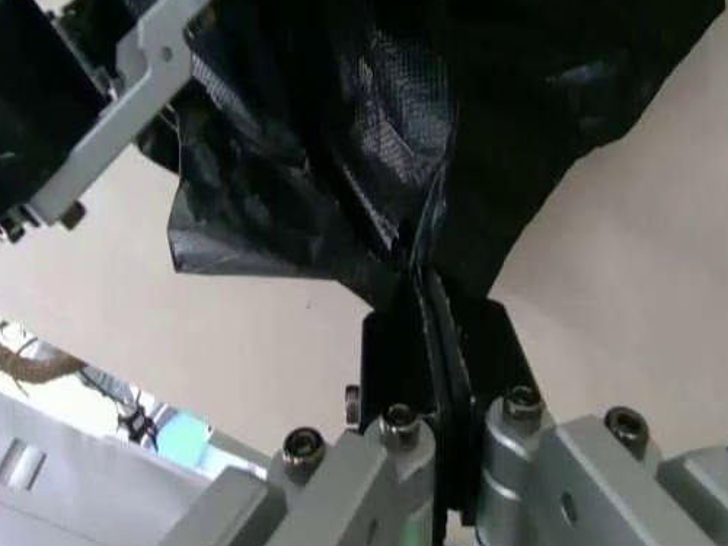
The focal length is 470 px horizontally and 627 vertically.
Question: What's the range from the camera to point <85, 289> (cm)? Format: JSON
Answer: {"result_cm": 52.3}

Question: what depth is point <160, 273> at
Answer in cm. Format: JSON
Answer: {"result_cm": 48.5}

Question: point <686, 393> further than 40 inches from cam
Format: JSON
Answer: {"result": false}

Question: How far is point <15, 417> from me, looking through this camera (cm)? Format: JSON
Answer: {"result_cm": 104.2}

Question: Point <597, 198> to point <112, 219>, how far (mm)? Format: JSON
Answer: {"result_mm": 425}

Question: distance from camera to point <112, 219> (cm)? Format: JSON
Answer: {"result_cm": 45.1}

